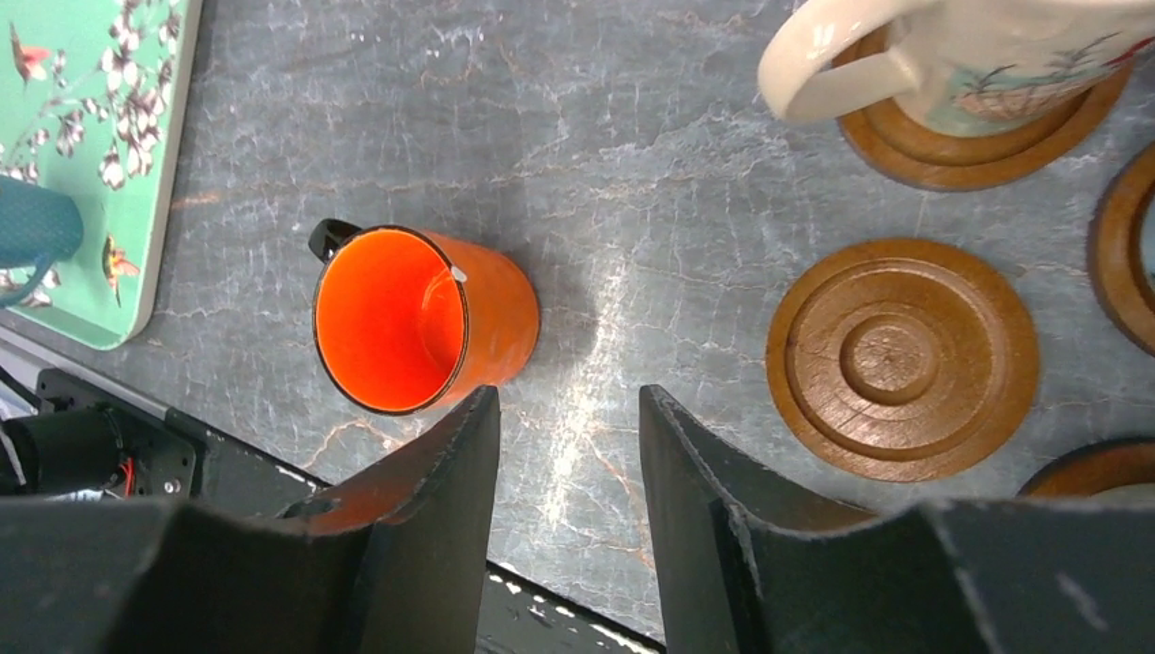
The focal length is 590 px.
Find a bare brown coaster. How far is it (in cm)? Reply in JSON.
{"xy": [900, 344], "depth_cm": 26.2}
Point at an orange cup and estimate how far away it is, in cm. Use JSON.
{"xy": [426, 323], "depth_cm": 33.8}
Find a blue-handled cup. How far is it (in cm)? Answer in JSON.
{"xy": [41, 228], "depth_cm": 44.7}
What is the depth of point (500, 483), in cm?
34.6
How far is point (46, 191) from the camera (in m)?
0.461
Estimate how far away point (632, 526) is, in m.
0.318
